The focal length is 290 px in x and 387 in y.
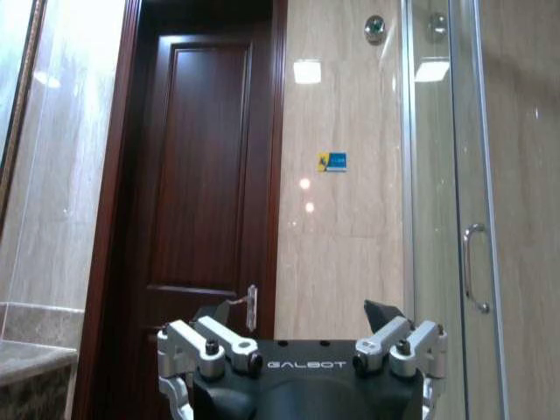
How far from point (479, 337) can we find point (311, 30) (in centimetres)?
115.6

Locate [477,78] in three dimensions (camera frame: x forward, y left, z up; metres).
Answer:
(0.711, -0.488, 0.257)

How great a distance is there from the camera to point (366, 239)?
1167mm

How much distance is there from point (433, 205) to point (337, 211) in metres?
0.373

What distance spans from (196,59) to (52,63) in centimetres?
73.2

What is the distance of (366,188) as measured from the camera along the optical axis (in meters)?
1.203

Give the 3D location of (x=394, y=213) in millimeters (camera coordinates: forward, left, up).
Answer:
(1174, -458, 5)

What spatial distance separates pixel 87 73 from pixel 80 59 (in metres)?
0.086

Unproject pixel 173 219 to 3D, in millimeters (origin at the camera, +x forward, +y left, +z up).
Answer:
(1372, 528, -17)

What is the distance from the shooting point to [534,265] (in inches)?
42.70

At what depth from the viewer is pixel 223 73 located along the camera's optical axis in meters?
1.472

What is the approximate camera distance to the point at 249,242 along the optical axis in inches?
51.62

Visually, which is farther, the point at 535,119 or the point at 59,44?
the point at 59,44

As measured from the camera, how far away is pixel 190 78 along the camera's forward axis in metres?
1.490

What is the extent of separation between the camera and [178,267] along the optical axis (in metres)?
1.328

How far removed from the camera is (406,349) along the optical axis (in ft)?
0.441

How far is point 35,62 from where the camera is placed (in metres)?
1.435

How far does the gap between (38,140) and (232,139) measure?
0.963m

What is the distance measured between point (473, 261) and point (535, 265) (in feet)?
2.083

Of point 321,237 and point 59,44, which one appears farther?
point 59,44
